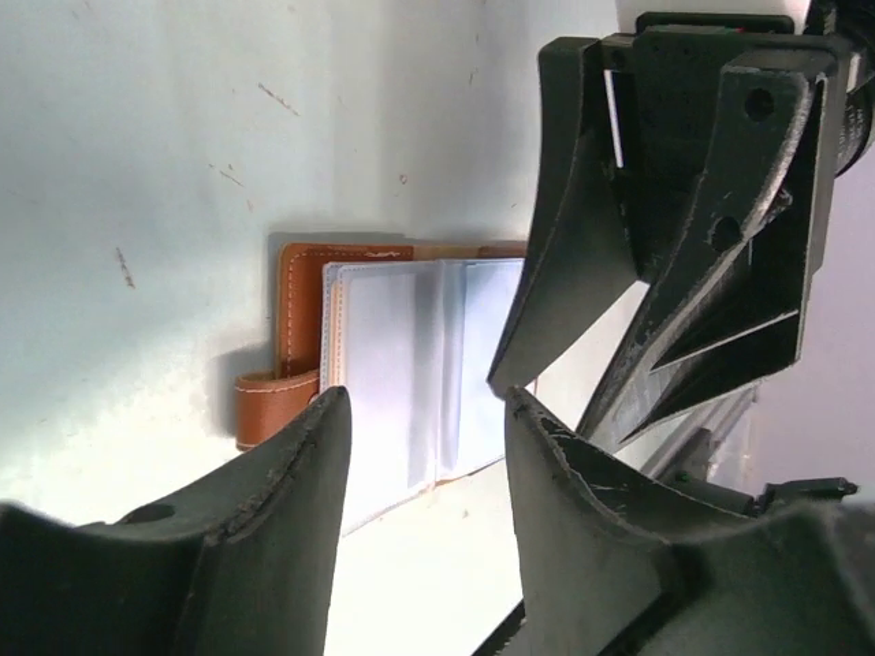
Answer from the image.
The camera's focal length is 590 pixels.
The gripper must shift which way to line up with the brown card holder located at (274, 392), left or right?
left
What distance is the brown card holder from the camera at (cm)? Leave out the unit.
17
